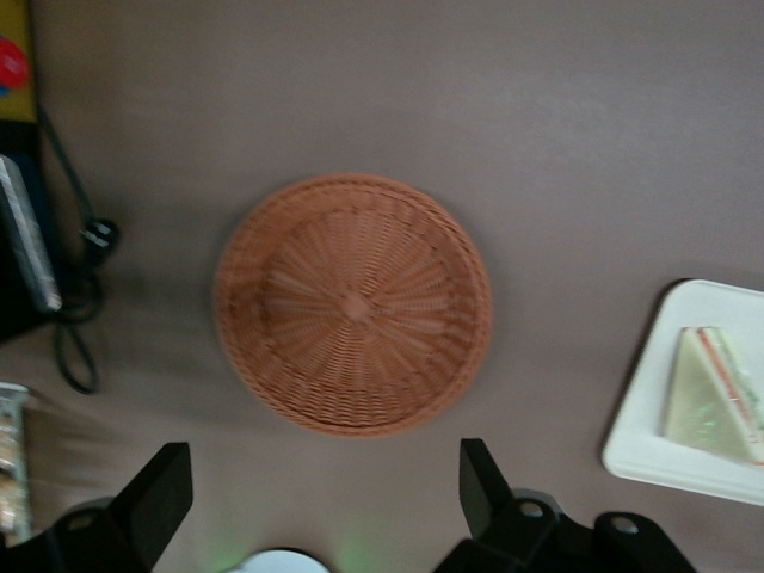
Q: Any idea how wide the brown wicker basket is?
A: About 11.4 inches across.
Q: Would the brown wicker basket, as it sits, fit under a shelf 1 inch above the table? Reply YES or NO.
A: NO
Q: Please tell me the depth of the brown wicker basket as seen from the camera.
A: It's roughly 20.9 inches from the lens.
